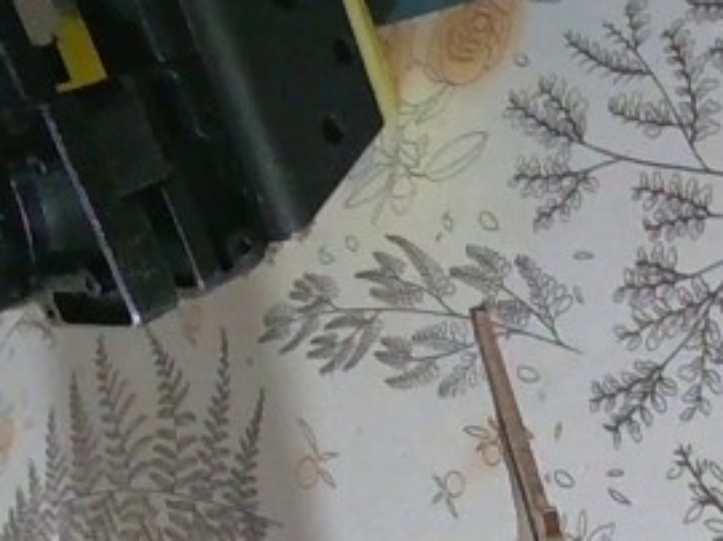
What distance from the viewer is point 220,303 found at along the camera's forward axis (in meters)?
0.312

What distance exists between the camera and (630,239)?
0.201 meters

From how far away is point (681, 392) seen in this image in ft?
0.609

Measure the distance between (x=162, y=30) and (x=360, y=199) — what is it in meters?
0.082

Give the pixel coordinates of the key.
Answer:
(520, 451)

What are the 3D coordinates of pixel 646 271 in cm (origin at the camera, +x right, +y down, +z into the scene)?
(5.5, 0.0, 19.6)

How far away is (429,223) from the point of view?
0.248 meters

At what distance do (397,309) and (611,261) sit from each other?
6.4cm

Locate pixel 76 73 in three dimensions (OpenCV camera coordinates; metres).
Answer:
(-0.051, -0.036, 0.207)

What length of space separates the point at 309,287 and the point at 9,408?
177mm

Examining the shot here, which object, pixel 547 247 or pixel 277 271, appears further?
pixel 277 271

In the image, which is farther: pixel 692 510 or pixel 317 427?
pixel 317 427

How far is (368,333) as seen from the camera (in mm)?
258

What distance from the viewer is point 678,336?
18.8 centimetres

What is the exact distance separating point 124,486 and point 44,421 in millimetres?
63

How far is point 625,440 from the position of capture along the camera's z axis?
194 millimetres

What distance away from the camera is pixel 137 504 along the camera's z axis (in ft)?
1.078

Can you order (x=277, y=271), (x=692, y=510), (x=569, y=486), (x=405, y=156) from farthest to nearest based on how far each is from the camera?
(x=277, y=271)
(x=405, y=156)
(x=569, y=486)
(x=692, y=510)
